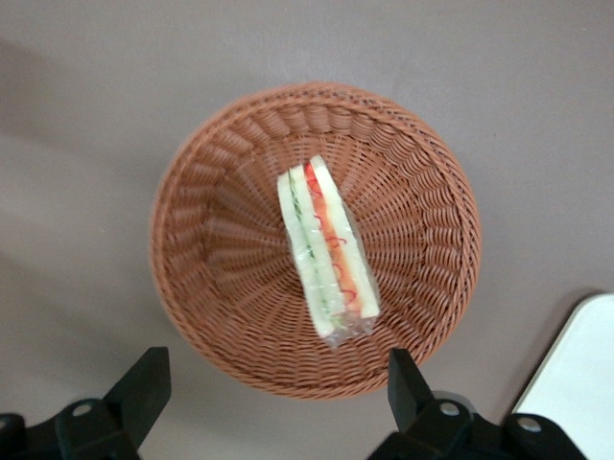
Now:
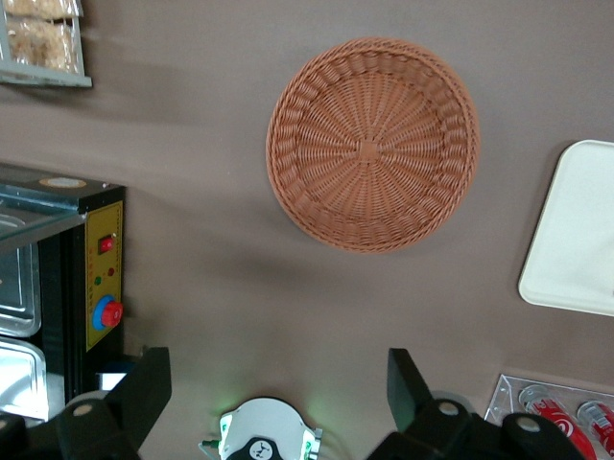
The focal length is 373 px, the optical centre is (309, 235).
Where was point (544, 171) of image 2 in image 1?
[550, 321]
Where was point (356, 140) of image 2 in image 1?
hidden
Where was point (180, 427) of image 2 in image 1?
out of view
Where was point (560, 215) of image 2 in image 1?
[558, 382]
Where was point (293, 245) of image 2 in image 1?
[182, 350]
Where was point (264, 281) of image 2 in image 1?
hidden
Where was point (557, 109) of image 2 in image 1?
[585, 245]
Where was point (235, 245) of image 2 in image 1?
[96, 333]
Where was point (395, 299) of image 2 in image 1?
[315, 447]
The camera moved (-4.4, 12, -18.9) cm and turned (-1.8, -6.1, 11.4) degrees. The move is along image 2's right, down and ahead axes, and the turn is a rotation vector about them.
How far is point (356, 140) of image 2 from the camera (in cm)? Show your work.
In image 1: hidden, so can't triangulate
Depth ~ 55.2 cm
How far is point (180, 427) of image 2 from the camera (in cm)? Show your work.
In image 1: out of view, so can't triangulate
Depth ~ 75.3 cm
